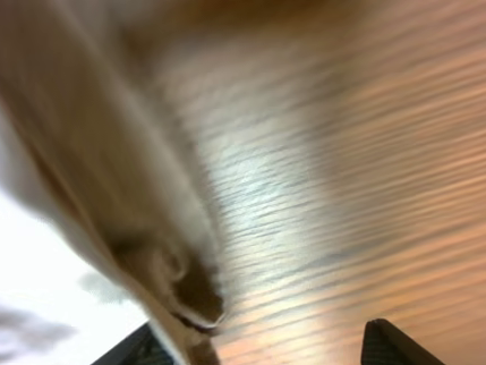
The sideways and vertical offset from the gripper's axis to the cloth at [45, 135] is 5.7 cm to the left and 4.8 cm up.
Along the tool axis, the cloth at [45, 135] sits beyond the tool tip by 2.0 cm.
